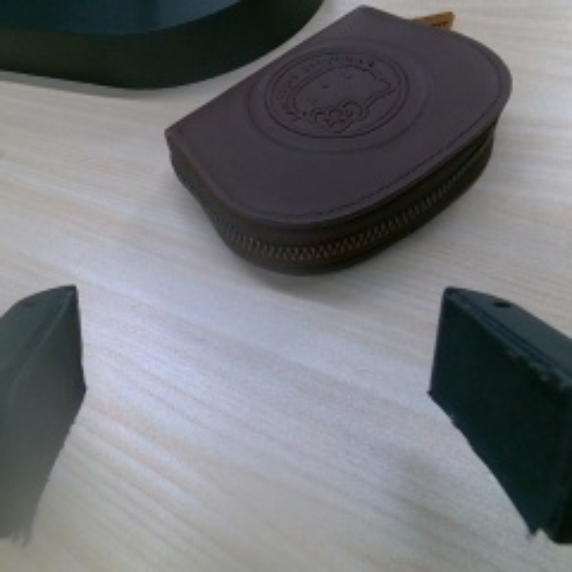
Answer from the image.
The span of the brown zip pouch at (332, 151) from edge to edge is 11 centimeters.
